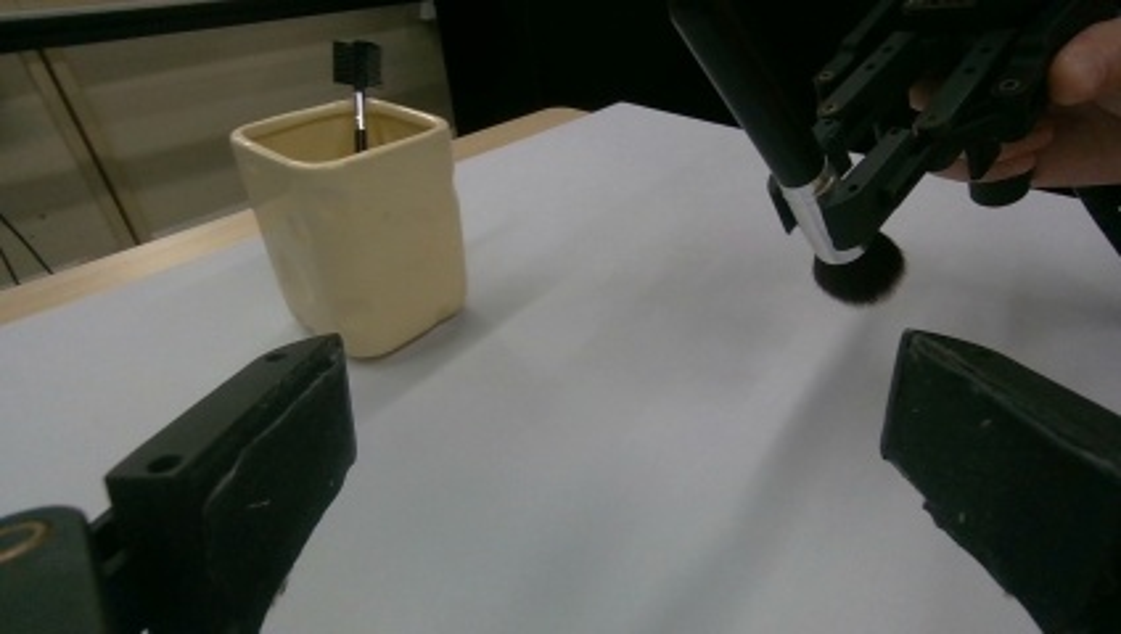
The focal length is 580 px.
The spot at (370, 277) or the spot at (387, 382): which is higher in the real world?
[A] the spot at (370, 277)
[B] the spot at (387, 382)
[A]
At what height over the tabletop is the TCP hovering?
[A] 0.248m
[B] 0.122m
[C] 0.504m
[B]
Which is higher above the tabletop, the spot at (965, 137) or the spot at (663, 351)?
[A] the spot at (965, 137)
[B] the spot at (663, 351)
[A]
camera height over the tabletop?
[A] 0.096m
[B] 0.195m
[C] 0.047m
[B]
